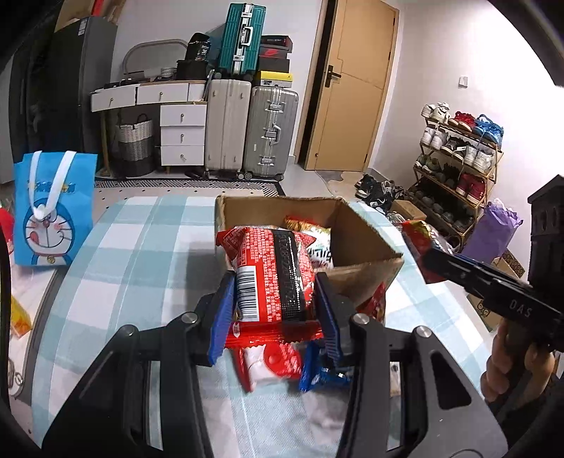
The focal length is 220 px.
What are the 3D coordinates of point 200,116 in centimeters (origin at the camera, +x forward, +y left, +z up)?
(202.7, 80.7, 114.0)

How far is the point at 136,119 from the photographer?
78.42 inches

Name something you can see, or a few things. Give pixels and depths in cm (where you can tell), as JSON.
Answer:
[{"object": "blue Doraemon tote bag", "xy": [53, 211]}, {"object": "open brown cardboard box", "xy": [367, 240], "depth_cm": 38.6}]

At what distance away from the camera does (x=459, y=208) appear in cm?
171.8

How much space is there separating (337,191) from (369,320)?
2.65 meters

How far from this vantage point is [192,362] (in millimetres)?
55

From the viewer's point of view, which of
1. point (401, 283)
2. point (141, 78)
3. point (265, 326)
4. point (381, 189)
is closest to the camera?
point (265, 326)

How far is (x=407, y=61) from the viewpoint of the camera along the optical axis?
2.24 m

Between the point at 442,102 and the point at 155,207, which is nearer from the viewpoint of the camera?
the point at 155,207

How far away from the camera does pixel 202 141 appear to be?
220.8 centimetres

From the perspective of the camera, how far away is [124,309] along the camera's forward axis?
0.30 metres

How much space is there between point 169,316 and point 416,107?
3.59 m

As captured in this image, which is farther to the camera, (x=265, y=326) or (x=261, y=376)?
(x=261, y=376)

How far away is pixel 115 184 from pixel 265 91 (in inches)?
76.76

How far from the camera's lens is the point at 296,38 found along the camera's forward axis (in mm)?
2107

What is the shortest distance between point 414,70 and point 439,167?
1.74m

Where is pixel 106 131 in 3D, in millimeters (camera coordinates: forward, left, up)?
(1880, 2078, 1121)

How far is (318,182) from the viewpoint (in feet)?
8.97
